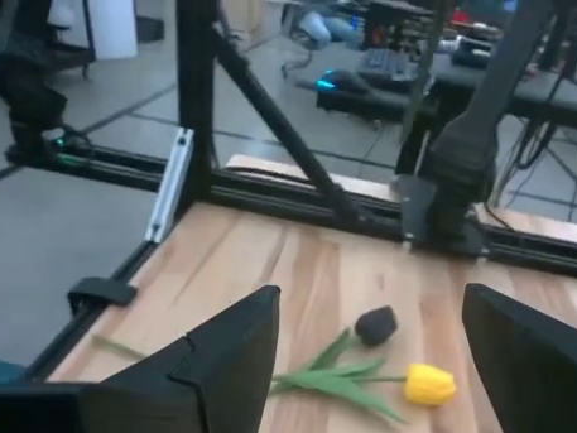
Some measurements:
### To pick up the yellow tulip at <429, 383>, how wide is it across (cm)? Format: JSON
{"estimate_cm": 4.5}

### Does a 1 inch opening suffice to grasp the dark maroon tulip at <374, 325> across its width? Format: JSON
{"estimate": false}

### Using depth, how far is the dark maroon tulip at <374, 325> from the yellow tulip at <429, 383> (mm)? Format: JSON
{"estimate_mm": 78}

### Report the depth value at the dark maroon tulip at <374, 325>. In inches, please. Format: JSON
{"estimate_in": 16.0}

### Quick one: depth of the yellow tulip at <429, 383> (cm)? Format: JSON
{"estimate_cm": 35.6}

